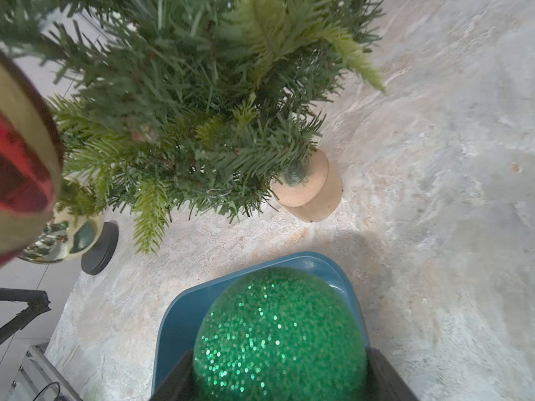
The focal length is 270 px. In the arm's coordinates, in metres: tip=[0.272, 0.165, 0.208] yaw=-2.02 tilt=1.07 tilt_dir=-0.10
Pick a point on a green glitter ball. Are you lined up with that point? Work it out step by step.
Green glitter ball: at (280, 348)
Going straight down, the gripper lands at: (280, 361)
Offset right in the image: about 0.011 m
Offset up in the image: about 0.003 m
Image right, in the arm's axes = (cos(yaw), sin(yaw)) = (cos(-2.02), sin(-2.02)) = (-0.434, -0.901)
Image up, in the arm's axes = (-sin(yaw), cos(yaw)) = (0.901, -0.434)
Move = offset right * image right + offset up * image up = 0.011 * (-0.434, -0.901) + 0.003 * (0.901, -0.434) = (-0.002, -0.011) m
Goal = tip + move = (0.272, 0.165) + (-0.002, -0.011) = (0.270, 0.154) m
Distance to move = sqrt((-0.002)^2 + (-0.011)^2) = 0.011 m
Lined up (within 0.02 m)? 0.011 < 0.02, so yes
